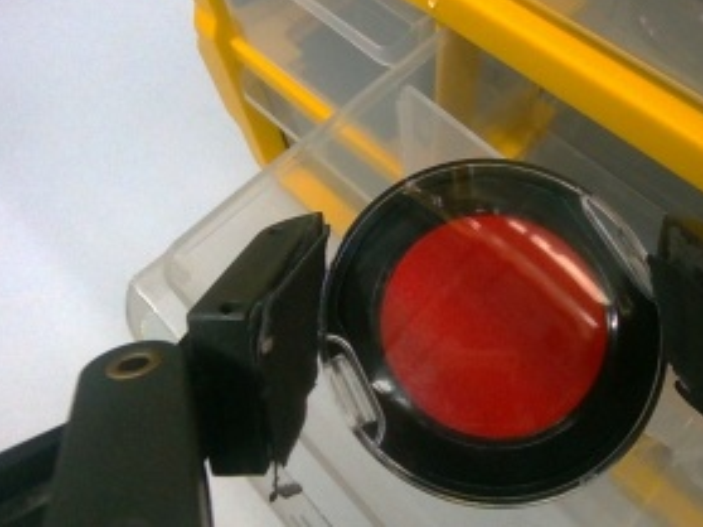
Query: need width of the red disc
Result: 0.034 metres
Query: The red disc is how far from the camera?
Result: 0.085 metres
